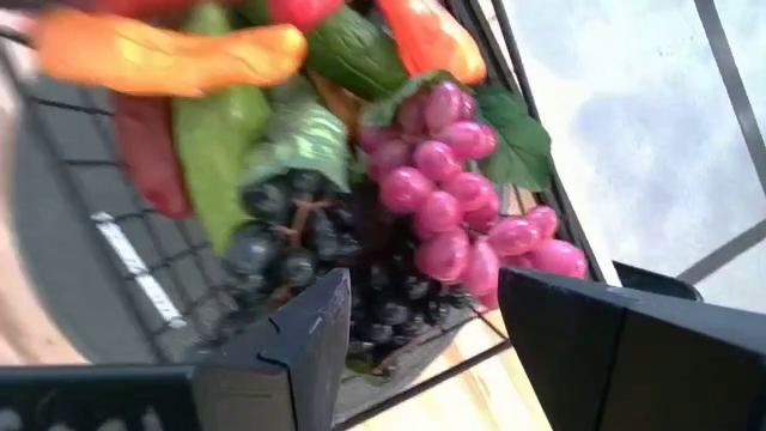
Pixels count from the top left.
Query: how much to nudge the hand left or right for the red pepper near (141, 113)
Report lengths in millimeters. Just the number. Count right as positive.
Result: -138
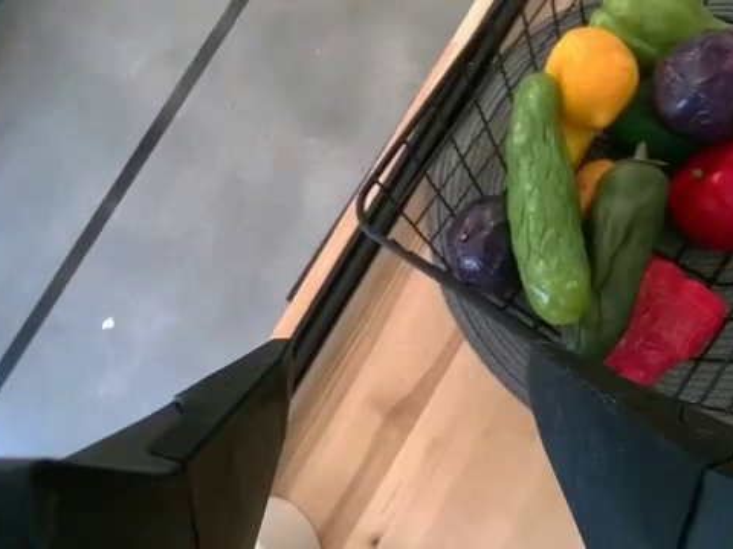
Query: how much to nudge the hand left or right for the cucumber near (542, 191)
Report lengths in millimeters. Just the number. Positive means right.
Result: 86
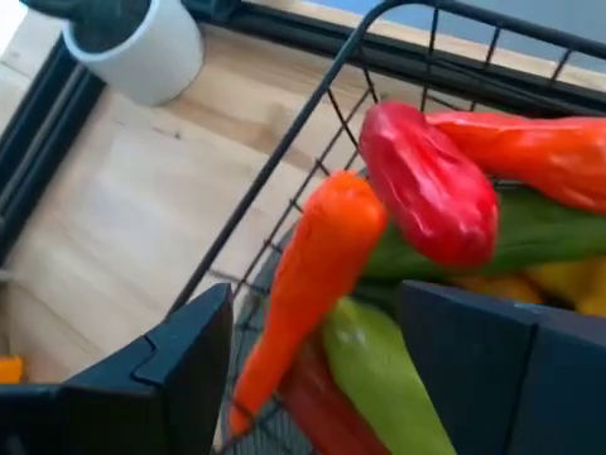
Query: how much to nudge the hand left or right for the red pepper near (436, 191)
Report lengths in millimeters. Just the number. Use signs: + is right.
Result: 50
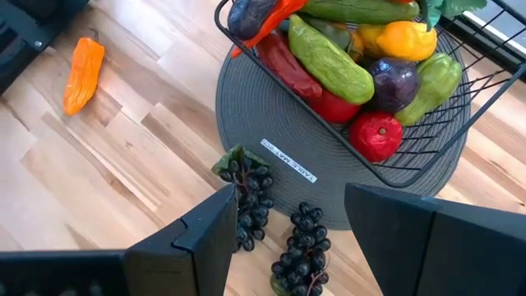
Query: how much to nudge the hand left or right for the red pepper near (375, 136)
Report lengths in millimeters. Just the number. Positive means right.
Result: 122
